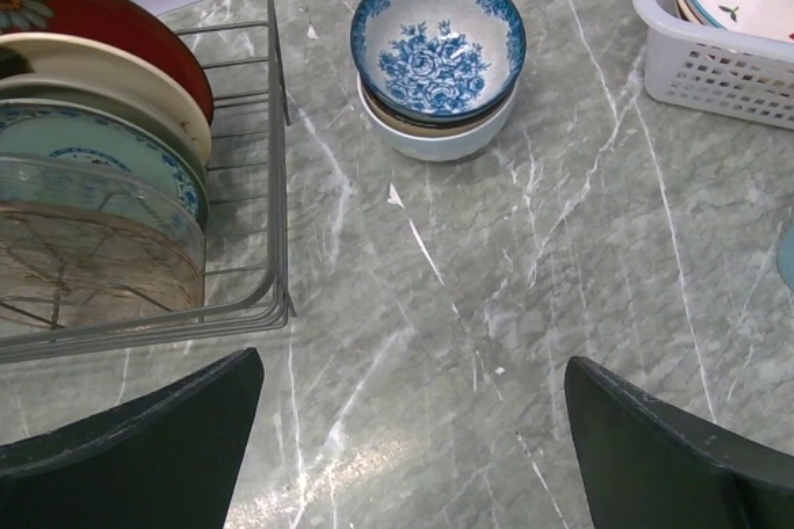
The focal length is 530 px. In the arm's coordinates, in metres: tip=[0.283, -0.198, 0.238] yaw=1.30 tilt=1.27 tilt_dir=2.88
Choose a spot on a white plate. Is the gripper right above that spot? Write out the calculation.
White plate: at (86, 63)
Going straight down, the gripper lands at: (433, 457)
Offset right in the picture ≈ -0.207 m
Offset up in the picture ≈ 0.209 m
Picture right, in the arm's axes = (cos(yaw), sin(yaw)) = (cos(1.30), sin(1.30)) = (0.267, 0.964)
Picture up, in the arm's axes = (-sin(yaw), cos(yaw)) = (-0.964, 0.267)
Move = offset right × picture right + offset up × picture up = -0.207 × (0.267, 0.964) + 0.209 × (-0.964, 0.267) = (-0.257, -0.144) m
Target = tip + move = (0.283, -0.198) + (-0.257, -0.144) = (0.026, -0.342) m
Distance to move = √((-0.257)² + (-0.144)²) = 0.295 m
Lined up (within 0.02 m)? 0.295 ≥ 0.02, so no
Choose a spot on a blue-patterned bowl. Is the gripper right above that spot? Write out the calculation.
Blue-patterned bowl: at (436, 38)
Going straight down, the gripper lands at: (433, 457)
Offset right in the picture ≈ 0.001 m
Offset up in the picture ≈ 0.300 m
Picture right, in the arm's axes = (cos(yaw), sin(yaw)) = (cos(1.30), sin(1.30)) = (0.267, 0.964)
Picture up, in the arm's axes = (-sin(yaw), cos(yaw)) = (-0.964, 0.267)
Move = offset right × picture right + offset up × picture up = 0.001 × (0.267, 0.964) + 0.300 × (-0.964, 0.267) = (-0.289, 0.081) m
Target = tip + move = (0.283, -0.198) + (-0.289, 0.081) = (-0.006, -0.117) m
Distance to move = √((-0.289)² + 0.081²) = 0.300 m
Lined up (within 0.02 m)? 0.300 ≥ 0.02, so no
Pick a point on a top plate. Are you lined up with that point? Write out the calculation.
Top plate: at (755, 4)
Going straight down, the gripper lands at: (433, 457)
Offset right in the picture ≈ 0.239 m
Offset up in the picture ≈ 0.318 m
Picture right, in the arm's axes = (cos(yaw), sin(yaw)) = (cos(1.30), sin(1.30)) = (0.267, 0.964)
Picture up, in the arm's axes = (-sin(yaw), cos(yaw)) = (-0.964, 0.267)
Move = offset right × picture right + offset up × picture up = 0.239 × (0.267, 0.964) + 0.318 × (-0.964, 0.267) = (-0.243, 0.315) m
Target = tip + move = (0.283, -0.198) + (-0.243, 0.315) = (0.040, 0.117) m
Distance to move = √((-0.243)² + 0.315²) = 0.398 m
Lined up (within 0.02 m)? 0.398 ≥ 0.02, so no
